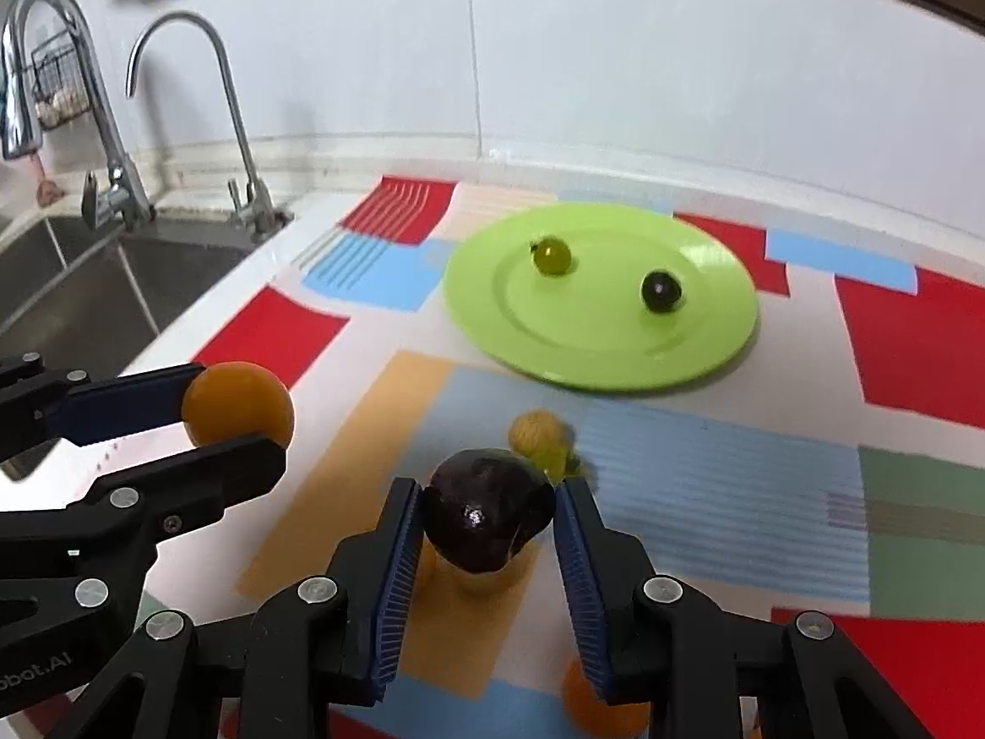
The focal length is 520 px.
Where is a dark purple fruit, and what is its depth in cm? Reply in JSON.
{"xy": [487, 511], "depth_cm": 10.6}
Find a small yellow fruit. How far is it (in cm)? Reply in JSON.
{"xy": [534, 430], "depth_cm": 25.0}
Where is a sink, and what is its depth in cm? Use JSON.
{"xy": [84, 287], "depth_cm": 50.5}
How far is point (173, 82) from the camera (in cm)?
53.6
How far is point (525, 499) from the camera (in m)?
0.109
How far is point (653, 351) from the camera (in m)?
0.309
